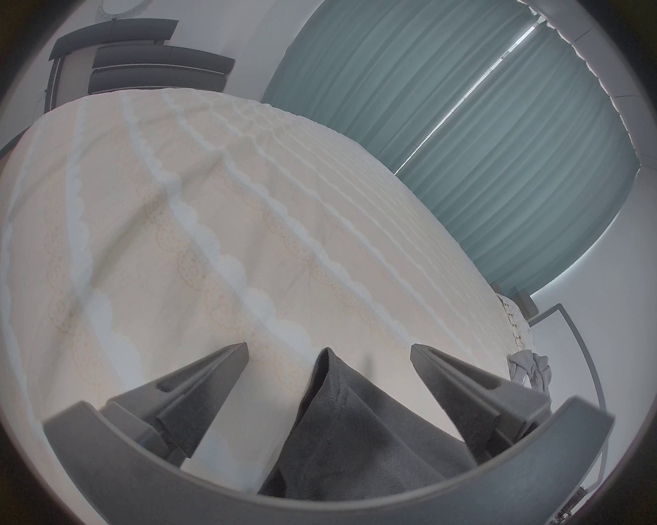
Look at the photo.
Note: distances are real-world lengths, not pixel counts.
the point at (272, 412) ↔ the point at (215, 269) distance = 0.088 m
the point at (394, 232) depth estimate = 0.306 m
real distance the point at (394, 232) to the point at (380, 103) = 1.494 m
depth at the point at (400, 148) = 1.204 m
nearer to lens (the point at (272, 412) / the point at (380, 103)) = the point at (272, 412)
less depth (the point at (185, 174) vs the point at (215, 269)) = the point at (215, 269)
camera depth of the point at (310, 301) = 0.127 m
